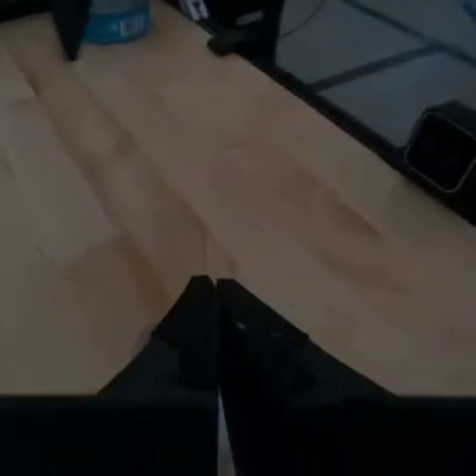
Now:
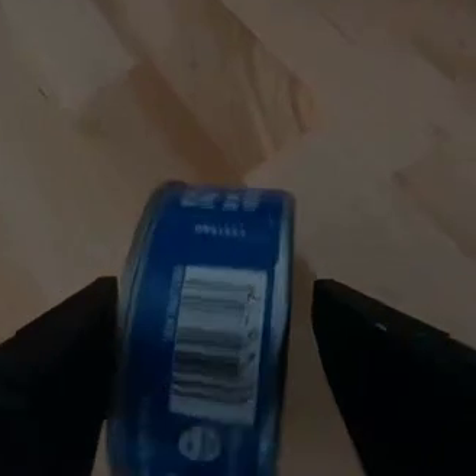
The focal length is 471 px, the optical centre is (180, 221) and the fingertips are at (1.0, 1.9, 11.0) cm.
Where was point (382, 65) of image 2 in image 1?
[291, 259]
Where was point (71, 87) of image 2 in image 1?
[61, 247]
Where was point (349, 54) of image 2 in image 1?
[270, 247]
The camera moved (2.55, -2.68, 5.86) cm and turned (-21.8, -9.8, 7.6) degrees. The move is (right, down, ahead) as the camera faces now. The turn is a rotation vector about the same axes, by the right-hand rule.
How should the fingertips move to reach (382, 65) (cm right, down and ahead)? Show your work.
Match in image 1: (291, 259)
Lens distortion: small, but the parallax is too slight for a reliable depth
Estimated depth ≈ 19.5 cm
Right of the camera = (x - centre x) × depth / focal length = (382 - 180) × 19.5 / 471 = 8.4 cm
Down from the camera = (y - centre y) × depth / focal length = (65 - 221) × 19.5 / 471 = -6.5 cm
Offset = (right, down, depth) - fingertips = (8.4, -6.5, 19.5) - (1.0, 1.9, 11.0) = (7.4, -8.4, 8.5) cm
Between the fingers? no
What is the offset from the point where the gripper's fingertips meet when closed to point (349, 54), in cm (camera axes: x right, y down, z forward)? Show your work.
Match in image 1: (270, 247)
Lens distortion: small, but the parallax is too slight for a reliable depth
Estimated depth ≈ 20.0 cm
Right of the camera = (x - centre x) × depth / focal length = (349 - 180) × 20.0 / 471 = 7.2 cm
Down from the camera = (y - centre y) × depth / focal length = (54 - 221) × 20.0 / 471 = -7.1 cm
Offset = (right, down, depth) - fingertips = (7.2, -7.1, 20.0) - (1.0, 1.9, 11.0) = (6.2, -9.0, 9.0) cm
Between the fingers? no
